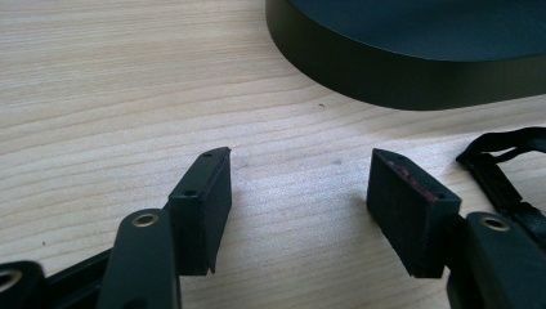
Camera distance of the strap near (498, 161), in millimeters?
about 111 millimeters
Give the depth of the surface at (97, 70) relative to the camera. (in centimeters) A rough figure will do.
about 14 centimeters
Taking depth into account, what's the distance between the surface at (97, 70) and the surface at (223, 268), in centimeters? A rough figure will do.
about 12 centimeters
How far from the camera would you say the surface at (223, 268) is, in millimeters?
about 96 millimeters
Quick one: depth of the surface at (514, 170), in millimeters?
about 115 millimeters
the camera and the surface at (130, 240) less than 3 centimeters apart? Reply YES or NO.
NO
